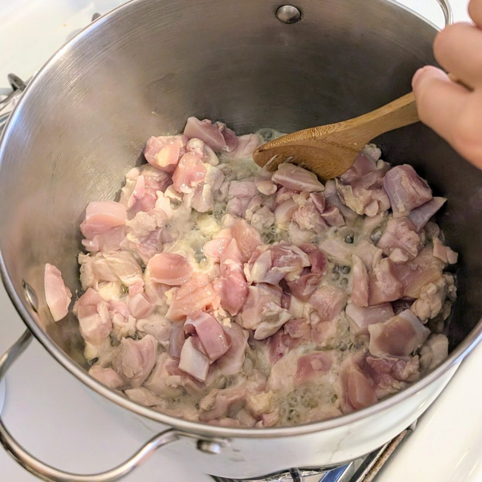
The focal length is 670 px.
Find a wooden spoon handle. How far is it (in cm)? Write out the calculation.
Location: (384, 119)
Edges: (346, 132), (416, 105)
Size in the image = sqrt((416 - 346)^2 + (132 - 105)^2) = 75 px
Physical size ≈ 3.7 cm
Depth = focal length * physical size / size in the image = 670 * 3.7 / 75 = 33.1 cm
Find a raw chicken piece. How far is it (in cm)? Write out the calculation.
Location: (231, 279)
Edges: (231, 315), (232, 239)
Size in the image = sqrt((232 - 231)^2 + (315 - 239)^2) = 76 px
Physical size ≈ 4.3 cm
Depth = focal length * physical size / size in the image = 670 * 4.3 / 76 = 37.9 cm
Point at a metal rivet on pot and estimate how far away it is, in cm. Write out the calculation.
Location: (30, 296)
Edges: (23, 280), (37, 310)
Size in the image = sqrt((37 - 23)^2 + (310 - 280)^2) = 33 px
Physical size ≈ 1.6 cm
Depth = focal length * physical size / size in the image = 670 * 1.6 / 33 = 32.5 cm
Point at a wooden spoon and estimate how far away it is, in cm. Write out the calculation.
Location: (336, 139)
Edges: (260, 166), (416, 111)
Size in the image = sqrt((416 - 260)^2 + (166 - 111)^2) = 165 px
Physical size ≈ 9.4 cm
Depth = focal length * physical size / size in the image = 670 * 9.4 / 165 = 38.2 cm
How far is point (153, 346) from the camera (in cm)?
37.0
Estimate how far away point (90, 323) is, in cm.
36.8
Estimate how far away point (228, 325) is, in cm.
37.5
